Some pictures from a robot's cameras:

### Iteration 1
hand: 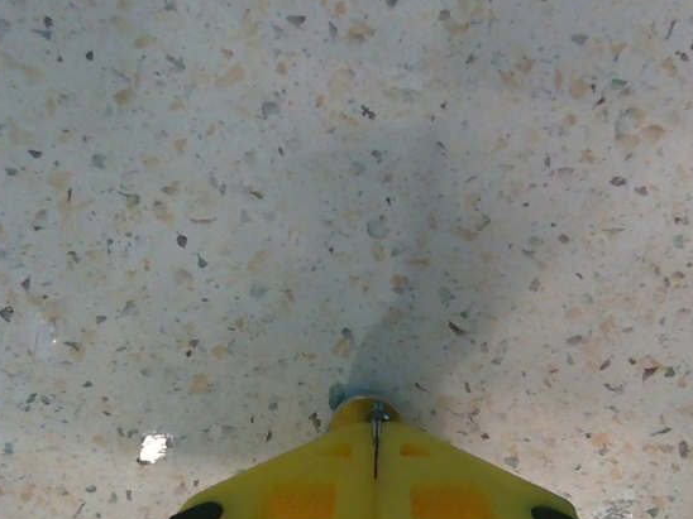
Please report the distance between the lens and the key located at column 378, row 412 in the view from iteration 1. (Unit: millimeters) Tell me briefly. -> Looks like 91 millimeters.

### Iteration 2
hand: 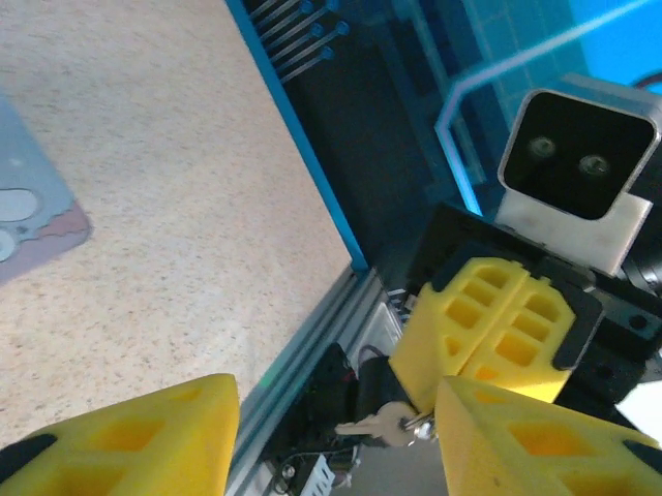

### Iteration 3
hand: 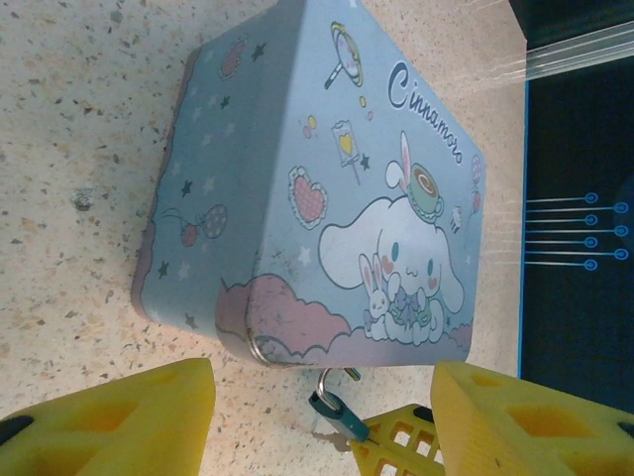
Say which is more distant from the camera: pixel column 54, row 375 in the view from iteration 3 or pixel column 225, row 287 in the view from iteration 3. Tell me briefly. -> Pixel column 54, row 375 in the view from iteration 3 is further away.

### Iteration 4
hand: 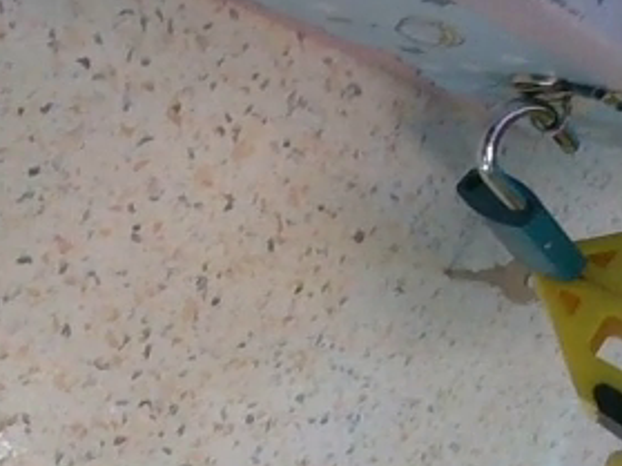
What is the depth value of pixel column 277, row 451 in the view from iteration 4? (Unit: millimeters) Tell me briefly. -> Estimated at 212 millimeters.
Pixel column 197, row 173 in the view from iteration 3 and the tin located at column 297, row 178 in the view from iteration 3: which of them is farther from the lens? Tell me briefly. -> It's pixel column 197, row 173 in the view from iteration 3.
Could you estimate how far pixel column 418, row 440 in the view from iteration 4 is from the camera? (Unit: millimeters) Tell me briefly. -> That's 257 millimeters.
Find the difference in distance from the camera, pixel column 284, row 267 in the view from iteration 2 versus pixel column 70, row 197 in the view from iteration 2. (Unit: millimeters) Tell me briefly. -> It's 285 millimeters farther away.
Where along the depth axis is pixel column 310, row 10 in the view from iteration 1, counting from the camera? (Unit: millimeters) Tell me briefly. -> Roughly 85 millimeters.
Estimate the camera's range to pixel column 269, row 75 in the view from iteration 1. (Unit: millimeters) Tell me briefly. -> Roughly 87 millimeters from the viewpoint.
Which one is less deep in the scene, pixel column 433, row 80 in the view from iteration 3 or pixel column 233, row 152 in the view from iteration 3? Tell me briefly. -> Pixel column 233, row 152 in the view from iteration 3 is in front.
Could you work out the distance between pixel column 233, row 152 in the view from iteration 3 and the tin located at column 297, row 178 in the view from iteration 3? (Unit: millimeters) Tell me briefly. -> It's about 25 millimeters.
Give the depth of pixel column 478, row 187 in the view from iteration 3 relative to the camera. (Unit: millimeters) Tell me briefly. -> Roughly 236 millimeters.
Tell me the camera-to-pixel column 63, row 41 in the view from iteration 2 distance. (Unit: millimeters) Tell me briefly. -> I'd say 363 millimeters.
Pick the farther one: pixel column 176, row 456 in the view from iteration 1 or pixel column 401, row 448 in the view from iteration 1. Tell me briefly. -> Pixel column 176, row 456 in the view from iteration 1 is deeper.
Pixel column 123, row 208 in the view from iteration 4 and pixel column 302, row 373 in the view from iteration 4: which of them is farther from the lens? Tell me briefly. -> Pixel column 302, row 373 in the view from iteration 4 is further.
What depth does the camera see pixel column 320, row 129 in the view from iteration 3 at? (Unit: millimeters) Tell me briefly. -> It's about 121 millimeters away.
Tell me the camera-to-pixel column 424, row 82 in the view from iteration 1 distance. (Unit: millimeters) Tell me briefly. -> Looks like 86 millimeters.
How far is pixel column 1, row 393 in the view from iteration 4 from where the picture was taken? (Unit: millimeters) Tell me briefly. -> It's about 152 millimeters away.
